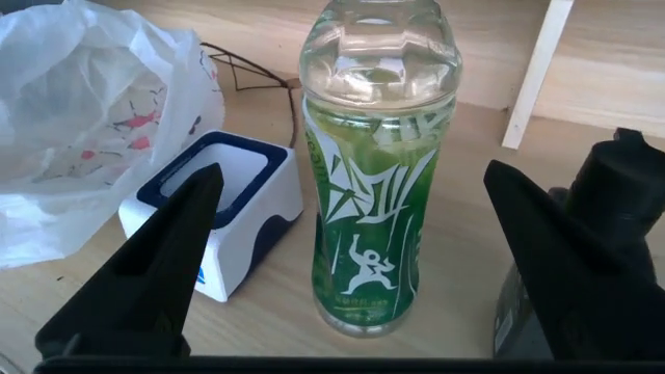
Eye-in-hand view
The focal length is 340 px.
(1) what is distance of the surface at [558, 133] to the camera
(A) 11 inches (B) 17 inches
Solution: B
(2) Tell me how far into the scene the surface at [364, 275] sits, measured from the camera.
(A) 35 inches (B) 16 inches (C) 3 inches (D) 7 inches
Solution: D
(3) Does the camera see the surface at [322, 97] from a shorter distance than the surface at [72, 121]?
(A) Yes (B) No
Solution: A
